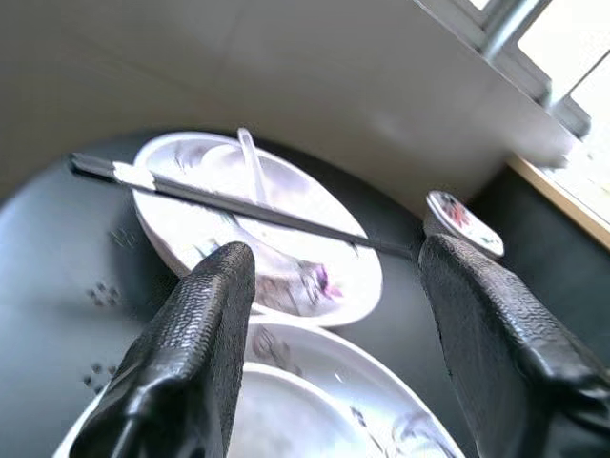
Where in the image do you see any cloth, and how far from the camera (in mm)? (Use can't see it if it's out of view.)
can't see it
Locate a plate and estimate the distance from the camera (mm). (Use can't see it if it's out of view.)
<277, 230>, 273 millimetres
